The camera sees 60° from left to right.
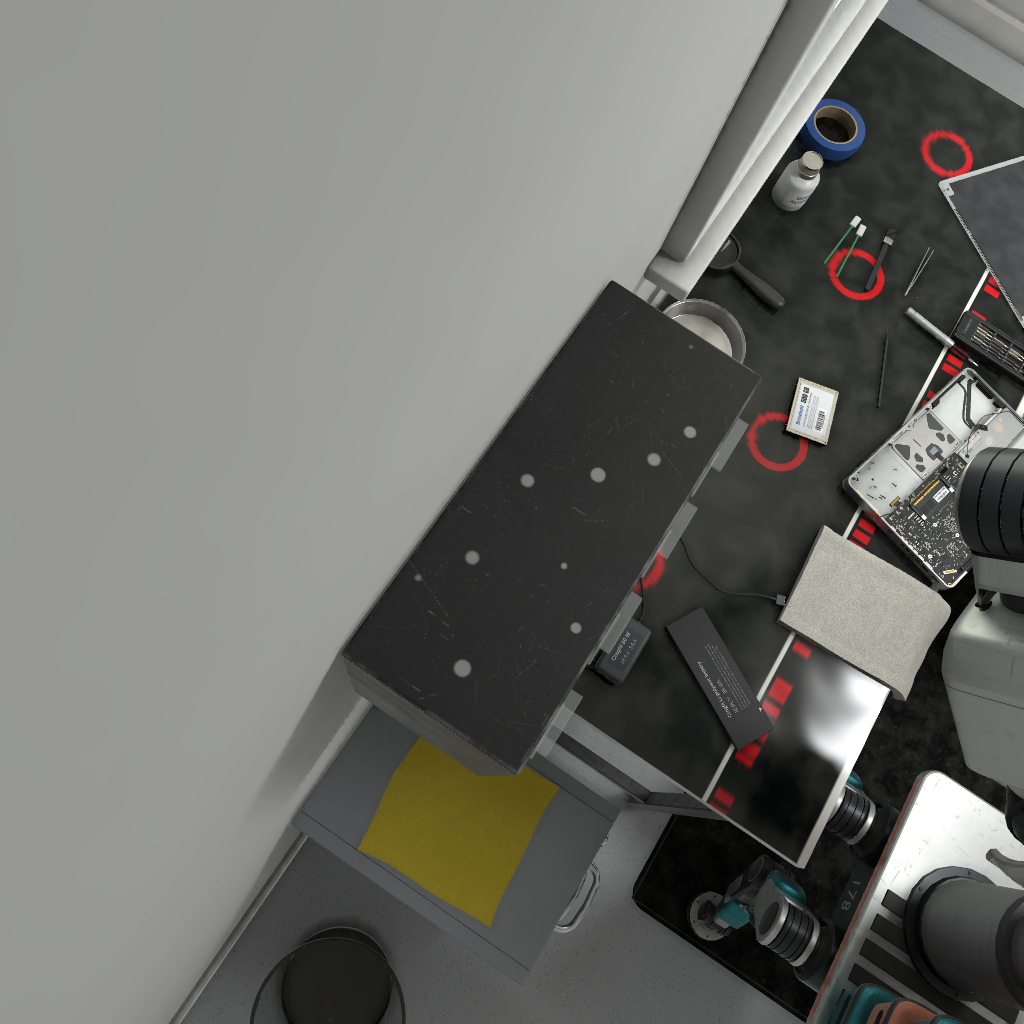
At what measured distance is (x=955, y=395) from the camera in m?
1.454

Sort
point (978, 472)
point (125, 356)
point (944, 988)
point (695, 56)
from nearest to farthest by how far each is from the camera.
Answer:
point (125, 356) < point (695, 56) < point (978, 472) < point (944, 988)

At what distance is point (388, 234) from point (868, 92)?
1.708 metres

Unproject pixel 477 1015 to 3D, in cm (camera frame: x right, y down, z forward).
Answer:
(-7.0, 101.8, 177.6)

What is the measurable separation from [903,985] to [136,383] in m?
1.579

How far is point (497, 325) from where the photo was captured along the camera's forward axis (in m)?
0.455

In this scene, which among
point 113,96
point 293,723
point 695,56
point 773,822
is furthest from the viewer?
point 773,822

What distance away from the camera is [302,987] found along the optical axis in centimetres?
174.5

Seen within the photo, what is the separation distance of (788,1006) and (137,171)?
2141 mm

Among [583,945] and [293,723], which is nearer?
[293,723]

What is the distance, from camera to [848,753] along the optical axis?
1267mm

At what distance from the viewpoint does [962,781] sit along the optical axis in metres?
2.049

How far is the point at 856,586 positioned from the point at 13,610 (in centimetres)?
131.4

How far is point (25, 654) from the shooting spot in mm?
197

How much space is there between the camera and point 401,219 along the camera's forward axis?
24.4 centimetres

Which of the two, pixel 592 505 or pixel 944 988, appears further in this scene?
pixel 944 988

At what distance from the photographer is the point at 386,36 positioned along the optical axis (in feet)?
0.578

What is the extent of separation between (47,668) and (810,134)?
164.7cm

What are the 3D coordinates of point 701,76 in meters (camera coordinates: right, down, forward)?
(0.122, -0.280, 0.565)

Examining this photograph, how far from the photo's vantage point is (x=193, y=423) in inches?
8.00

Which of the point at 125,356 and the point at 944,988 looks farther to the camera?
the point at 944,988

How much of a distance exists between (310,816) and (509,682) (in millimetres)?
737

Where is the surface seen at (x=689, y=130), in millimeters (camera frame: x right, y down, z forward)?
(135, -291, 669)
